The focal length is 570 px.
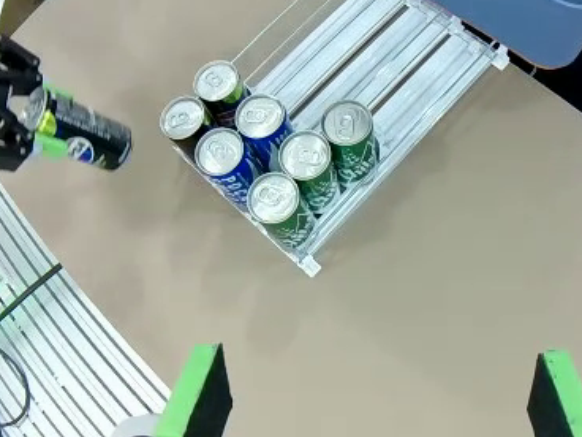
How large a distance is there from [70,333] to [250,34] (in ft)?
1.758

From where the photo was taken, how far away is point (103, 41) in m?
0.828

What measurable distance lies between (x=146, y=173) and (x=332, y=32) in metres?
0.315

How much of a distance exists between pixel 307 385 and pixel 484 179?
0.320 metres

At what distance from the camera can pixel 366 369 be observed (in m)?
0.620

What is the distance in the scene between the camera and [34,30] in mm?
870

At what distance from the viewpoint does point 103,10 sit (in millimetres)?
848

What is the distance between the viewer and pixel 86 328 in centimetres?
84.9

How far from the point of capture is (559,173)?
633 millimetres

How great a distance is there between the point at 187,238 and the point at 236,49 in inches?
10.70

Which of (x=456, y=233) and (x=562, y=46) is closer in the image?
(x=562, y=46)

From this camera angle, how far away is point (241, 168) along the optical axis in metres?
0.577

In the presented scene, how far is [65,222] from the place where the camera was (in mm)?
753

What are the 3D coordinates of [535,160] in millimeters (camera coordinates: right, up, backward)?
(295, 70, -643)

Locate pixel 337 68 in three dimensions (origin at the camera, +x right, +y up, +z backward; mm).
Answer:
(59, 196, -727)

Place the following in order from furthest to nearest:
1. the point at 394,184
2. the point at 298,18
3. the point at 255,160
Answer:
1. the point at 298,18
2. the point at 394,184
3. the point at 255,160

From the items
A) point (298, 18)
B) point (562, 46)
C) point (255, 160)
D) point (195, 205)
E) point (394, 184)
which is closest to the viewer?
point (562, 46)

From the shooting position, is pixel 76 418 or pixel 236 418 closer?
pixel 236 418

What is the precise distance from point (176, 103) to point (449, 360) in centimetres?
41.8

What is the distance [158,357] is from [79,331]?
0.248 metres

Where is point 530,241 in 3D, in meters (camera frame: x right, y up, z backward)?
(0.277, -0.028, -0.619)

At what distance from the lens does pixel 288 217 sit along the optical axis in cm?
54.5

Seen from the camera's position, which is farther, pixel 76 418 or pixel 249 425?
pixel 76 418
